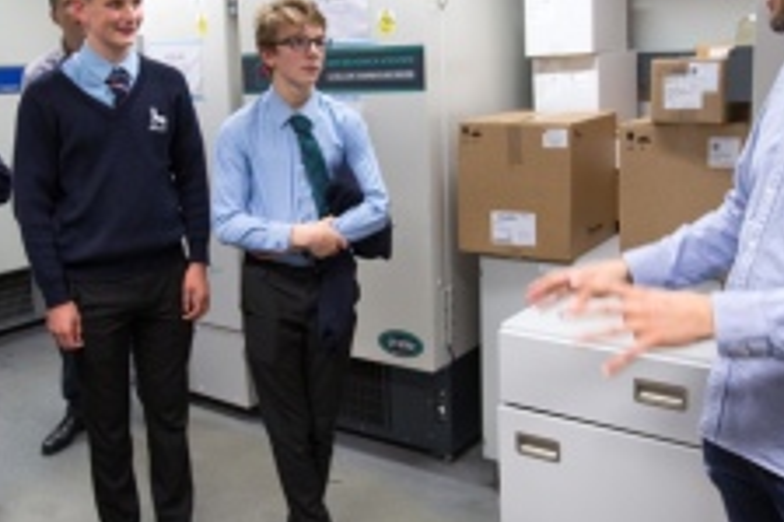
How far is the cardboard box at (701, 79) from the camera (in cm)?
236.4
